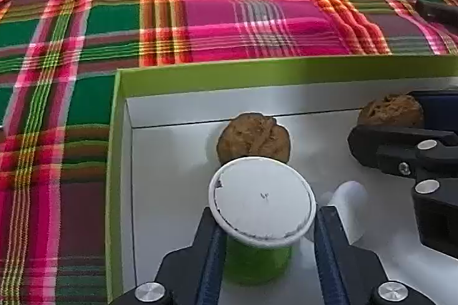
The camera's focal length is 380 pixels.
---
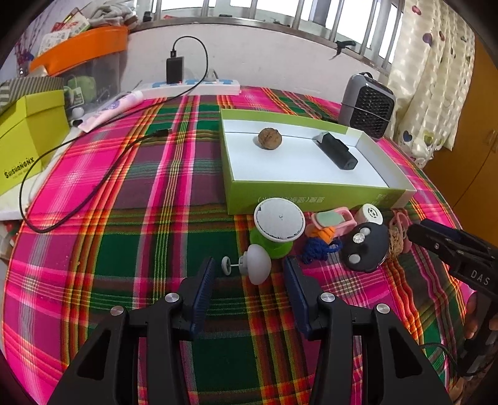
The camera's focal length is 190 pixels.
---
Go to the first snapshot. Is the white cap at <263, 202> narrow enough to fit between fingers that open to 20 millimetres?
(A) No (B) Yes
(A)
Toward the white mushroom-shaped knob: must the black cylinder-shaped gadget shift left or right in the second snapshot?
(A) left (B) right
(A)
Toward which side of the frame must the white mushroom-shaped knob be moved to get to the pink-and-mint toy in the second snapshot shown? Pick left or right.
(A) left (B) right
(B)
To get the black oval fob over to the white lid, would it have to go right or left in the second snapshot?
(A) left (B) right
(A)
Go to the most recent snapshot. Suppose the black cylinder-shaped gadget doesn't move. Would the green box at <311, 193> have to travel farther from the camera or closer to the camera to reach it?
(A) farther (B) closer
(A)
